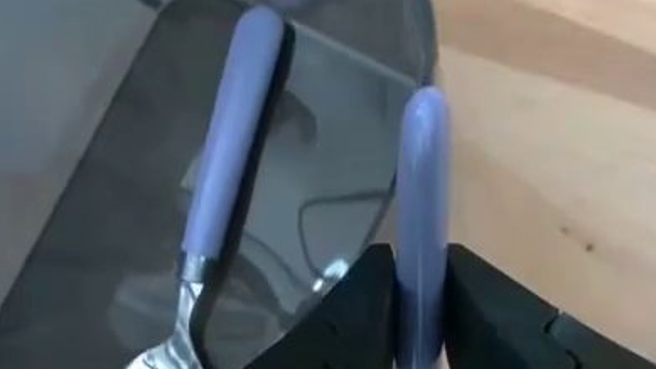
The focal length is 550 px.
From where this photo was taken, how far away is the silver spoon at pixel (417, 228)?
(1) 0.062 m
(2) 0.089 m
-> (2)
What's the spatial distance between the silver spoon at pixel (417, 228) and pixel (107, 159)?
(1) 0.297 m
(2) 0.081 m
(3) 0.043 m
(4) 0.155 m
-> (4)
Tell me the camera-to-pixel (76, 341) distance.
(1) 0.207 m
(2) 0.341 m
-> (1)
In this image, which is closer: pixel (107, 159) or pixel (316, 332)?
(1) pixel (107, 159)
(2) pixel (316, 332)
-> (2)
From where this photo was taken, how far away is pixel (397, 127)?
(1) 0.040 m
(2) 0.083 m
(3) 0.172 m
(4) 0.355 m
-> (3)
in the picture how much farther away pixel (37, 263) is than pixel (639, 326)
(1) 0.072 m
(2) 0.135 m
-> (1)
